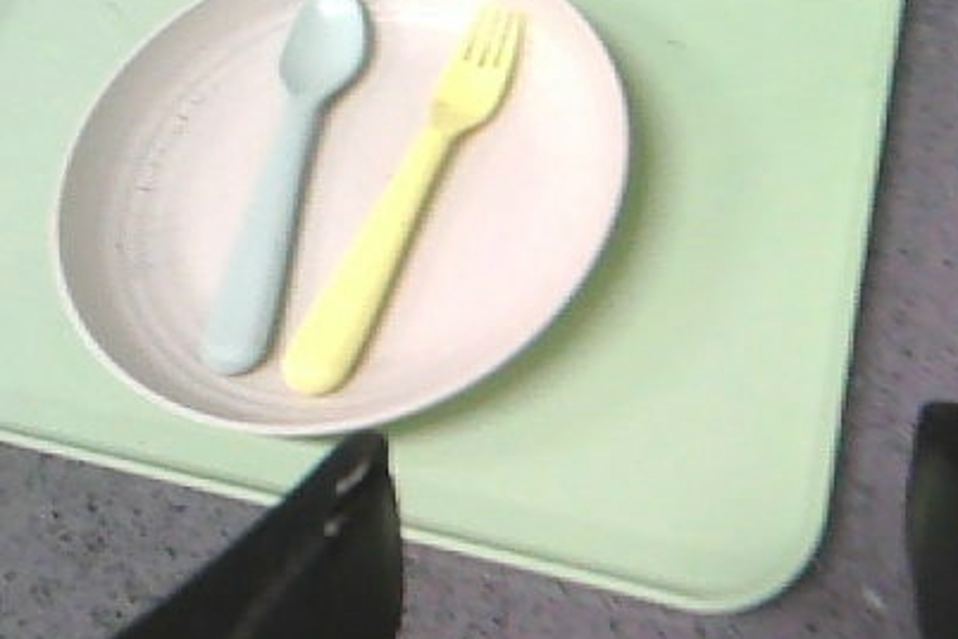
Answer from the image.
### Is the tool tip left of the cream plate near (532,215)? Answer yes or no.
no

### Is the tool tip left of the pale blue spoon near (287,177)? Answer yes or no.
no

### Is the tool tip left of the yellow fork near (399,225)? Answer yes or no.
no

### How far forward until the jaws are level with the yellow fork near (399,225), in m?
Around 0.281 m to go.

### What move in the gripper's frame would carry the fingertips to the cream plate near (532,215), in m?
The TCP reaches the cream plate near (532,215) after a tool-frame translation of 0.044 m to the left, 0.086 m down and 0.289 m forward.

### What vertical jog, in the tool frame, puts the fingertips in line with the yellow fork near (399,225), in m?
The up/down move of the end effector in its own frame that lines it up with the yellow fork near (399,225) is 0.086 m down.

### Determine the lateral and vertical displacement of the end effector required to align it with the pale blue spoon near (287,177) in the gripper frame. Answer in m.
Shift 0.134 m to the left and 0.077 m down.

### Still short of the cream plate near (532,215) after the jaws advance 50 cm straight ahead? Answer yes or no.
no

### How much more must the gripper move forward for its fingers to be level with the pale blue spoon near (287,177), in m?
Something like 0.304 m.

